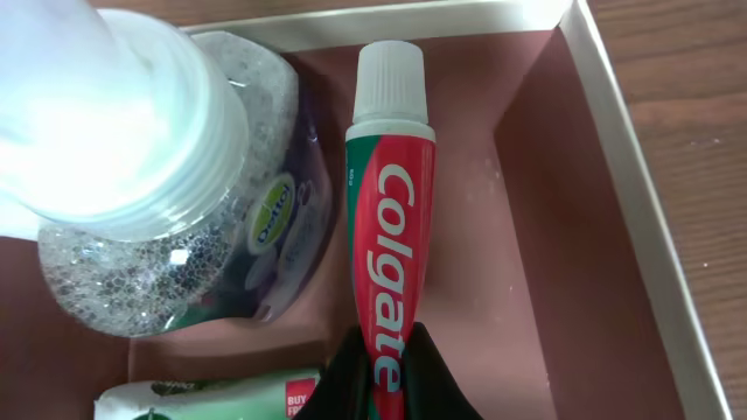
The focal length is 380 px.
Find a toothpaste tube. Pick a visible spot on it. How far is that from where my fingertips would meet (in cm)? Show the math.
Where the fingertips would meet: pixel (372, 345), depth ≈ 9.5 cm
Toothpaste tube: pixel (390, 139), depth ≈ 8.2 cm
Ahead = object depth - fingertip depth = 8.2 - 9.5 = -1.3 cm
Right of the fingertips ≈ 0.4 cm
Down from the fingertips ≈ -4.9 cm
Distance = √(ahead² + right² + down²) = √((-1.3)² + 0.4² + (-4.9)²) = 5.1 cm
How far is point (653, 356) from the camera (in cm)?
10.1
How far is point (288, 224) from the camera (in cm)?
11.6
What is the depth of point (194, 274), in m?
0.085
